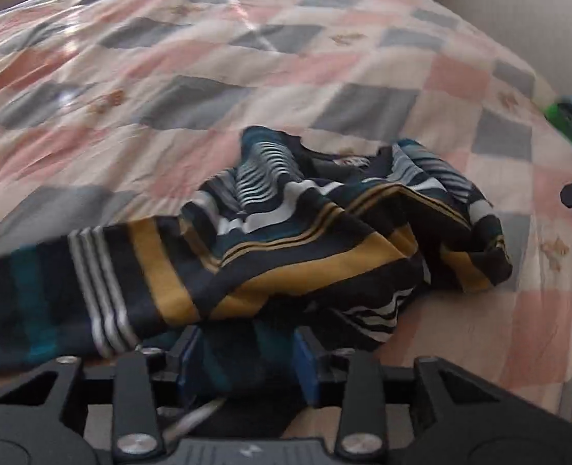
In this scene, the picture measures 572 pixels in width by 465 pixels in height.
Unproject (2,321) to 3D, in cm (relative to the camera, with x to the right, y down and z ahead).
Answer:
(-26.6, 8.4, 28.2)

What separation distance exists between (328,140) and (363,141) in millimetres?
49

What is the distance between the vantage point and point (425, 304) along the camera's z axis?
369 millimetres

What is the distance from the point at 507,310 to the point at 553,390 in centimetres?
11.5

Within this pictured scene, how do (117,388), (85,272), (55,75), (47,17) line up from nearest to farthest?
(117,388), (85,272), (55,75), (47,17)

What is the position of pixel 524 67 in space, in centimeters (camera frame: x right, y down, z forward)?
(57.2, -38.8, 71.6)

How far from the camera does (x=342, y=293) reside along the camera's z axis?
0.29m

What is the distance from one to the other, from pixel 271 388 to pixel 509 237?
35.5cm

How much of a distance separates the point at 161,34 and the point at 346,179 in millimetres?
453

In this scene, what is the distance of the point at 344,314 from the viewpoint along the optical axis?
0.992ft

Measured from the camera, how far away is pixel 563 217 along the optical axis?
1.528 ft

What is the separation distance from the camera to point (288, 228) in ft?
1.13

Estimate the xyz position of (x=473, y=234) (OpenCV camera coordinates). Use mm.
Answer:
(189, 1, 353)

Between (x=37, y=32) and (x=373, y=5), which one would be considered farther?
(x=373, y=5)

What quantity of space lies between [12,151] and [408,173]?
503 millimetres

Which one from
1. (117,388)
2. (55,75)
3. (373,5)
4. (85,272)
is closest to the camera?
(117,388)

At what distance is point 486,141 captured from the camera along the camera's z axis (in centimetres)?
54.3

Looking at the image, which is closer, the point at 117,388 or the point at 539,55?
the point at 117,388

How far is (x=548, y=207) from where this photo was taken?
47.4 centimetres

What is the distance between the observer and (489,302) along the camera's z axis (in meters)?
0.38

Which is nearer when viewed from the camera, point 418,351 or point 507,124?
point 418,351

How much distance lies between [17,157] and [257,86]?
36.1 centimetres

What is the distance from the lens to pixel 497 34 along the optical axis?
4.837ft
